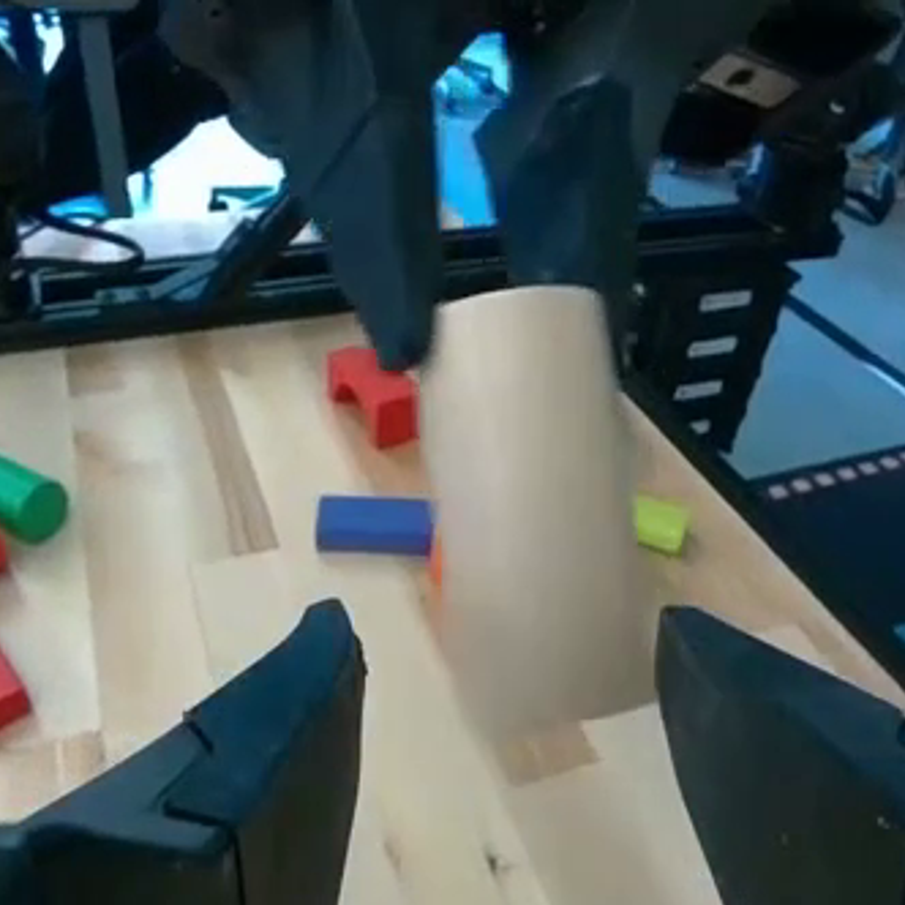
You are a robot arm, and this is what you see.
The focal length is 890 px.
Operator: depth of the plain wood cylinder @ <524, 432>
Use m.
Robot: 0.123 metres.
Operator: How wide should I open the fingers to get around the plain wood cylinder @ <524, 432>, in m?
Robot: Approximately 0.028 metres.
